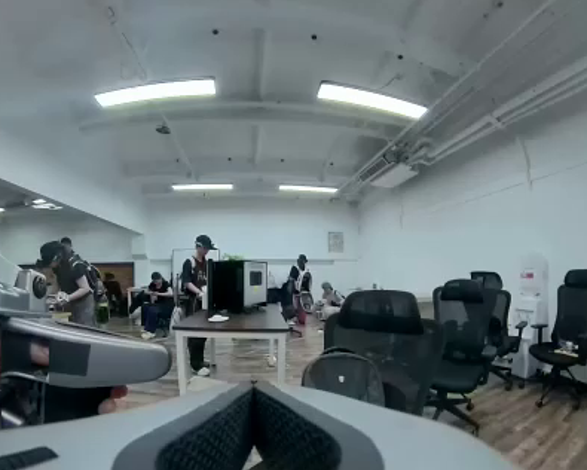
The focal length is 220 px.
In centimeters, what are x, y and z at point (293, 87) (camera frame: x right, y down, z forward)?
(5.1, -204.3, 292.9)

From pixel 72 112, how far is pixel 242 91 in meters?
2.607

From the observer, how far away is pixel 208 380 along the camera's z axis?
1694 mm

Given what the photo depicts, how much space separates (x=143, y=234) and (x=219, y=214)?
2033 mm

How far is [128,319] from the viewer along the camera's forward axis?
4.049m

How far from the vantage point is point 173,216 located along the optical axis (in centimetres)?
526.2

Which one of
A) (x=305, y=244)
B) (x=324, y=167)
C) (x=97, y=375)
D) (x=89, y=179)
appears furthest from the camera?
(x=305, y=244)

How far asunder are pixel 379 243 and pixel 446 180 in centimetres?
218.8

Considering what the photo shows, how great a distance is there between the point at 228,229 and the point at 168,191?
1803 millimetres

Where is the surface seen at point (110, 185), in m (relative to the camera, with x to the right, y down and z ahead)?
(-3.528, -1.137, 3.592)

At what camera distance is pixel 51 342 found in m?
0.072

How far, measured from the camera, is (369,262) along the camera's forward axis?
18.468ft

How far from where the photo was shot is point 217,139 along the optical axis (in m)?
3.889

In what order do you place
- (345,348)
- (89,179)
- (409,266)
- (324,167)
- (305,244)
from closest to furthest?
1. (345,348)
2. (89,179)
3. (409,266)
4. (324,167)
5. (305,244)

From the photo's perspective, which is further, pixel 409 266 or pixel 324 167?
pixel 324 167

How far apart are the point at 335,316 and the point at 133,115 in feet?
12.693

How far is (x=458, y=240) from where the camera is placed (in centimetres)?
309.3

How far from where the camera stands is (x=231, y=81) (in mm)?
2713

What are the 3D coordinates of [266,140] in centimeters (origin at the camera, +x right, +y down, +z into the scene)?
(-45.8, -176.2, 410.5)

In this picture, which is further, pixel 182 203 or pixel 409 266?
pixel 182 203

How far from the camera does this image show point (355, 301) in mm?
967

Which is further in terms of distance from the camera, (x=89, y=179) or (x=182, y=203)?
(x=182, y=203)

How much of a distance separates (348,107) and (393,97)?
1.248m
